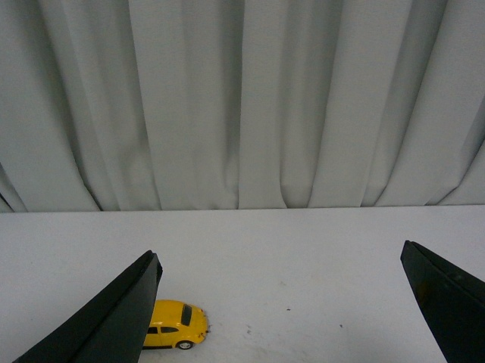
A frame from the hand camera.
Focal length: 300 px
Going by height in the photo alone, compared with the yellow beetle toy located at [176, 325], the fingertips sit higher.
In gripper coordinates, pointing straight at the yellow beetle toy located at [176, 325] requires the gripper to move down.
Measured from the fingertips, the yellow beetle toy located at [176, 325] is 10.6 in away.
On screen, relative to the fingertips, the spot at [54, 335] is lower.
